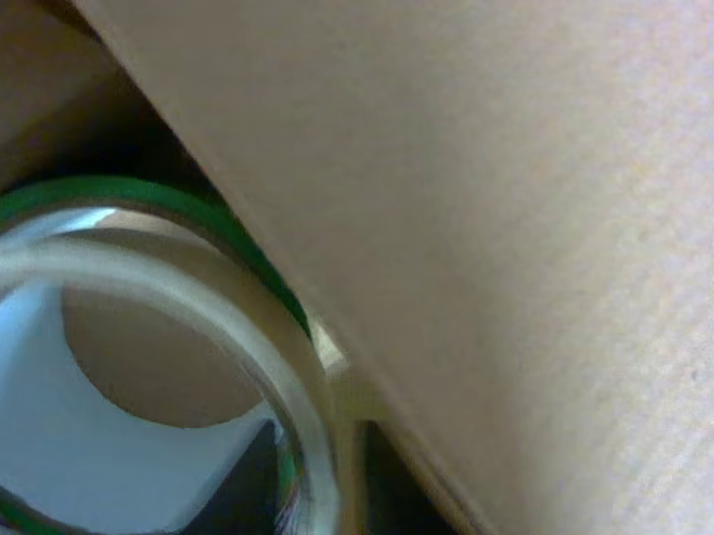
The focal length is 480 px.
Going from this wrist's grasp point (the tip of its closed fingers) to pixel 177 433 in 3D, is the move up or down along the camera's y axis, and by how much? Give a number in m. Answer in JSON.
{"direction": "down", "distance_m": 0.019}

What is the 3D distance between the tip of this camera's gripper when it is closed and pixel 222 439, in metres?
0.07

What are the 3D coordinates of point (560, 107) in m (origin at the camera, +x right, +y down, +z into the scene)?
(0.026, -0.021, 0.065)

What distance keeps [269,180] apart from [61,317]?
0.401ft

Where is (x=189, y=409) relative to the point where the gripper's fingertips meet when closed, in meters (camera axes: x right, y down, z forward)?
(-0.047, 0.011, 0.057)

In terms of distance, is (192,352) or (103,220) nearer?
(103,220)

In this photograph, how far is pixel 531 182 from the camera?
0.06 metres

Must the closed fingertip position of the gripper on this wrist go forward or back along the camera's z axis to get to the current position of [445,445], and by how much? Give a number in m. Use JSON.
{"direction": "back", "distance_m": 0.034}

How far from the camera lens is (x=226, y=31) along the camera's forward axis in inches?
1.98

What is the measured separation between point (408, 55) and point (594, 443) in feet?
0.18

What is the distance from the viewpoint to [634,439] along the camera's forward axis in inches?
2.70

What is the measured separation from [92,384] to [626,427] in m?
0.14

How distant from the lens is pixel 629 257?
0.225 ft

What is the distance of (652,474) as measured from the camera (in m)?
0.07

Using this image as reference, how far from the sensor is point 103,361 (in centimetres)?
14.6

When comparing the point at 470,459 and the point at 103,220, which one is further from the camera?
the point at 103,220

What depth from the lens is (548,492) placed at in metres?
0.06

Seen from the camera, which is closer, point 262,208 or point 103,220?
point 262,208

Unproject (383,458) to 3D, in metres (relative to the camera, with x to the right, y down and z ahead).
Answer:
(0.004, 0.030, 0.076)

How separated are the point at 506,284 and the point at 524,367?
0.43 inches

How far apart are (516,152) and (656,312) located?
0.03 m

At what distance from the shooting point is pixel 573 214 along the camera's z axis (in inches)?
2.57

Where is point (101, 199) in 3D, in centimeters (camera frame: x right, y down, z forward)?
(-5.0, -1.3, 9.1)

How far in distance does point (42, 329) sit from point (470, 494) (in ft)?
0.42

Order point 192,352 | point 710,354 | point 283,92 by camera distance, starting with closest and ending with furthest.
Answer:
point 283,92, point 710,354, point 192,352

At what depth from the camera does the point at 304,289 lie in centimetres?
5.4

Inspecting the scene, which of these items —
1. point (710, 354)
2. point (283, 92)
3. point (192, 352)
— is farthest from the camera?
point (192, 352)
